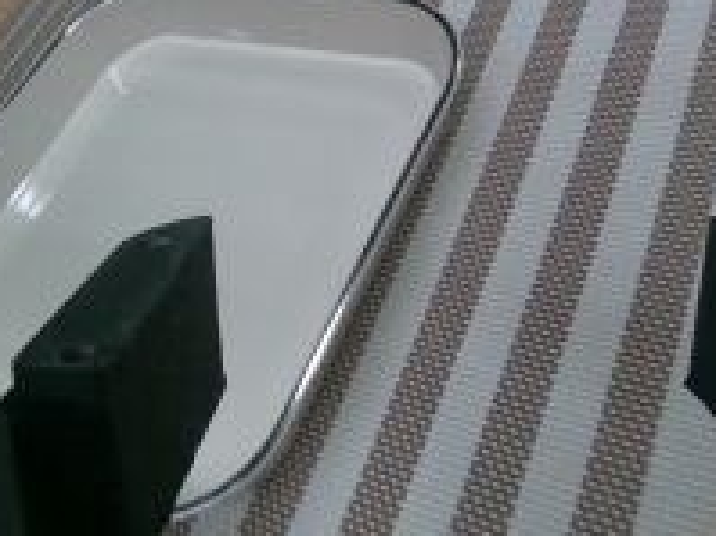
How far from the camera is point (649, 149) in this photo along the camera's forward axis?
7.31 inches

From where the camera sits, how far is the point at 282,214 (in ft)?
0.71

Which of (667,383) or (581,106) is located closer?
(667,383)

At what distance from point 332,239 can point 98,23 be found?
0.13m

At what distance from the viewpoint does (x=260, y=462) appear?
0.553ft

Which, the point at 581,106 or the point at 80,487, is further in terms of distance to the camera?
the point at 581,106

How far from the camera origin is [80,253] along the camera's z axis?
236 millimetres

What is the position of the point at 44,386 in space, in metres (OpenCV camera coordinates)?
(-0.026, 0.010, 0.068)

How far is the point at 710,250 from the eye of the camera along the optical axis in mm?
95

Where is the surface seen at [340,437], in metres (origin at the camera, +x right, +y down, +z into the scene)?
(-0.004, 0.038, 0.178)

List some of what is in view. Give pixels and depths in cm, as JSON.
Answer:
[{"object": "placemat", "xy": [570, 152], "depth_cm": 19.3}, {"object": "tray", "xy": [178, 170], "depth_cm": 23.9}]

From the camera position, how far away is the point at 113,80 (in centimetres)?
27.4

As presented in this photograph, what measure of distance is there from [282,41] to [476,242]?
0.11m

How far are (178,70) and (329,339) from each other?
133 mm

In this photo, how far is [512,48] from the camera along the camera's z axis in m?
0.22

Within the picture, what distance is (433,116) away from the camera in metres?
0.19

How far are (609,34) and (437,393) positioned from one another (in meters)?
0.11

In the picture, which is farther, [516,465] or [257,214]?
[257,214]
